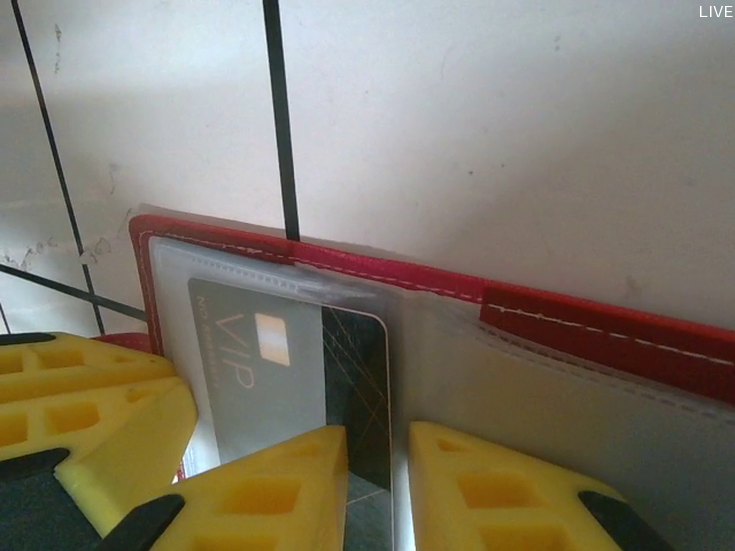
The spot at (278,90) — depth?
3 inches or so.
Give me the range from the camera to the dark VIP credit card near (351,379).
4 inches or so.
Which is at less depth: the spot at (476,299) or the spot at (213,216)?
The spot at (476,299) is closer.
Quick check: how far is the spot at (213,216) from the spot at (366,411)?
My estimate is 2 inches.
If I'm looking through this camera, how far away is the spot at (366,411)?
Looks like 4 inches.
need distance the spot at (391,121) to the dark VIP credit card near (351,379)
2 inches or so.
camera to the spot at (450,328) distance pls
It's 3 inches away.
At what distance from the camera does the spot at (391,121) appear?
Depth: 3 inches.
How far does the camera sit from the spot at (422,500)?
Its depth is about 3 inches.
